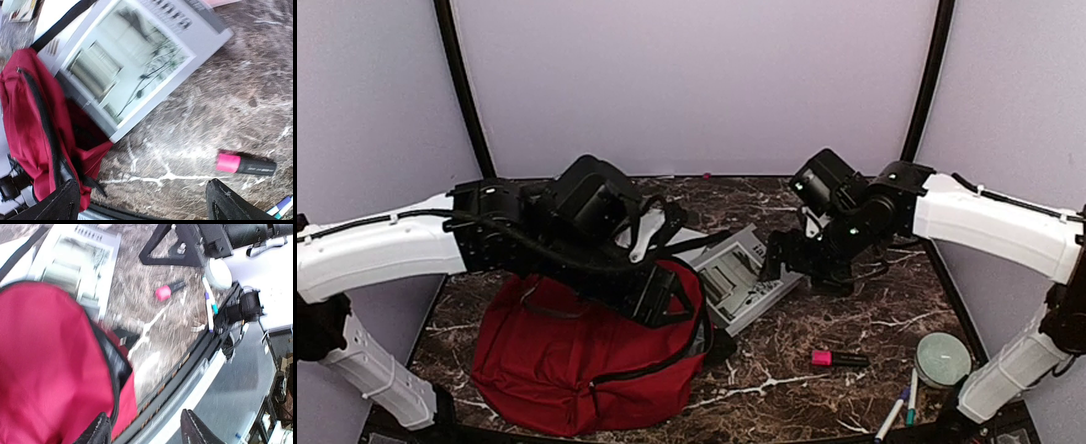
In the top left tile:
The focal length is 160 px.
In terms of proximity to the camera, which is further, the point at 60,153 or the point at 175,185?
the point at 175,185

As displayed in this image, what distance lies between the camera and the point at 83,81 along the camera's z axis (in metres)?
0.21

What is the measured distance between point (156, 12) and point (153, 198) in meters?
0.31

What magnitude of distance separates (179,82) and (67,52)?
0.16 metres

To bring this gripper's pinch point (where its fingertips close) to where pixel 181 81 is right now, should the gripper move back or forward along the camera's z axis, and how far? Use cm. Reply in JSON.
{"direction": "forward", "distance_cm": 8.6}

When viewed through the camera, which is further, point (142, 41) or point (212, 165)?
point (212, 165)

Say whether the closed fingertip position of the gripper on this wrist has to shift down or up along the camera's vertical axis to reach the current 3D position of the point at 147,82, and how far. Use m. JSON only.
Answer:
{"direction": "up", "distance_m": 0.086}

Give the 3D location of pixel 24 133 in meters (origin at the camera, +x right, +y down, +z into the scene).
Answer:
(-0.270, 0.053, 0.287)

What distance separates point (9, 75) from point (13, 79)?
18mm

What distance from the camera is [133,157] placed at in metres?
0.27

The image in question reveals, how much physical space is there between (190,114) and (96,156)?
0.15m

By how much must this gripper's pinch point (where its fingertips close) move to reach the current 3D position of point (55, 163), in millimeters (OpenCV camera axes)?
(-106, 13, 70)

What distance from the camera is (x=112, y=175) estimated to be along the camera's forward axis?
0.29 meters

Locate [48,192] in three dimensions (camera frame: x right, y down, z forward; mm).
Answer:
(-177, 154, 231)

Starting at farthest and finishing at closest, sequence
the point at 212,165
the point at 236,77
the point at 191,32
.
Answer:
the point at 212,165 → the point at 236,77 → the point at 191,32

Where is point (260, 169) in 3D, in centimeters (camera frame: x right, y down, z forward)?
(18.2, 9.1, 18.0)

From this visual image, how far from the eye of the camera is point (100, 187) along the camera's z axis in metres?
0.19

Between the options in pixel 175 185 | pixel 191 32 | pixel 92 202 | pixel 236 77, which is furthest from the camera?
pixel 92 202

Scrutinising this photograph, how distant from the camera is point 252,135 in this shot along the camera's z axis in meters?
0.19

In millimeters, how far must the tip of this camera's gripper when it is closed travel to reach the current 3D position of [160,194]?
202

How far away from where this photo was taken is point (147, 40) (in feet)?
0.59

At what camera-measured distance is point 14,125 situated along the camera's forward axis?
338 millimetres

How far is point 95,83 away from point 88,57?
0.04 metres

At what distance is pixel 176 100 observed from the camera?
0.743 feet

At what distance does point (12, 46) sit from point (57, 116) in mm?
445

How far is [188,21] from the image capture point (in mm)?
162

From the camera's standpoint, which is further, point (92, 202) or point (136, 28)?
point (92, 202)
